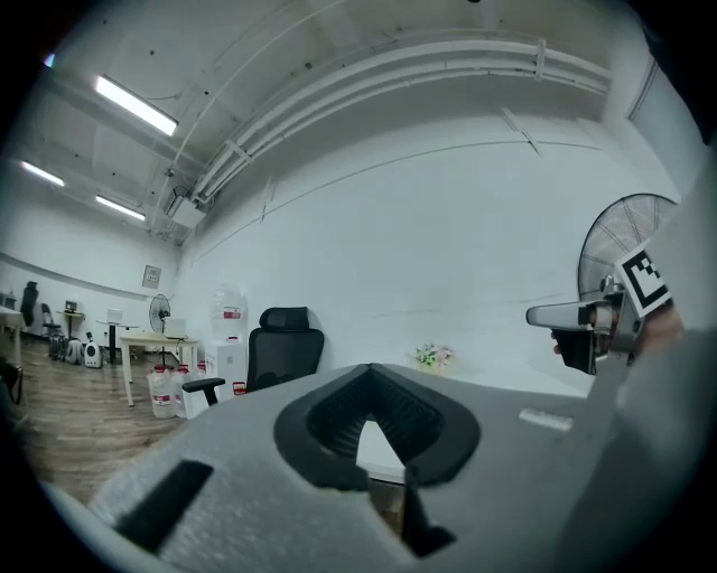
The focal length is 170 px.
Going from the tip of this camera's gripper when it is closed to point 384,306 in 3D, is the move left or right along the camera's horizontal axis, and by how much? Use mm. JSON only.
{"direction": "right", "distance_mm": 120}

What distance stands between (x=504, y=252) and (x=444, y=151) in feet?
2.651

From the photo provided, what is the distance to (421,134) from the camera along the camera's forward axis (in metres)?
1.024

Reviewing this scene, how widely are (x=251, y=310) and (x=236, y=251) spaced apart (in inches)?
33.21

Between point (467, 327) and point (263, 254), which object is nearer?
point (467, 327)

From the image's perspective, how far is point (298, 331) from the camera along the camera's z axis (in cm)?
99.8

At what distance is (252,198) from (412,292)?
2202 mm

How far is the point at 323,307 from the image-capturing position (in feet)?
3.469

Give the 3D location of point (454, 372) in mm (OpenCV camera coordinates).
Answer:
(443, 419, 692)

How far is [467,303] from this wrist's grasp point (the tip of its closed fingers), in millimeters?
806

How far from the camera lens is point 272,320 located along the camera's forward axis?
1.026 metres

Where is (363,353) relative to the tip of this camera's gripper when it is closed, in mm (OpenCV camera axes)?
(6, 328, 785)

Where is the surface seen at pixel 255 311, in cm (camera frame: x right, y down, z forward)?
(-92.4, 24.2, 133.8)

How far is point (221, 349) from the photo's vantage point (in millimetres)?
1082

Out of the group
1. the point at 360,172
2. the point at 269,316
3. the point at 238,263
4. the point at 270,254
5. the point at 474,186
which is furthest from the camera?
the point at 238,263

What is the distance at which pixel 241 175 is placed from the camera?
217.7cm

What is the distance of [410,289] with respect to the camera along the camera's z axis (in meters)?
0.863

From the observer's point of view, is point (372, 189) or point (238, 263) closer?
point (372, 189)

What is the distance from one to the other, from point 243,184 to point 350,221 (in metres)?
2.233

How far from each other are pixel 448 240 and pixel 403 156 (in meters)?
0.751

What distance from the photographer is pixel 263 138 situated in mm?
1215

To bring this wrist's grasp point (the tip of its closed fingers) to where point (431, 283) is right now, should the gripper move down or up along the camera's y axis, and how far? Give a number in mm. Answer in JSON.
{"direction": "up", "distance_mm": 56}

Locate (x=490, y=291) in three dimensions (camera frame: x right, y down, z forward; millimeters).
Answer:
(623, 35, 702)

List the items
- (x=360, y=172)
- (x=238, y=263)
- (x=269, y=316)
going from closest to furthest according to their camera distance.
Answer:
(x=269, y=316)
(x=360, y=172)
(x=238, y=263)

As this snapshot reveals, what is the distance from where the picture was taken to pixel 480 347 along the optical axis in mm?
672

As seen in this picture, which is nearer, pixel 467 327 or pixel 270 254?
pixel 467 327

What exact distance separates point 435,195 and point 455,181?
16.5cm
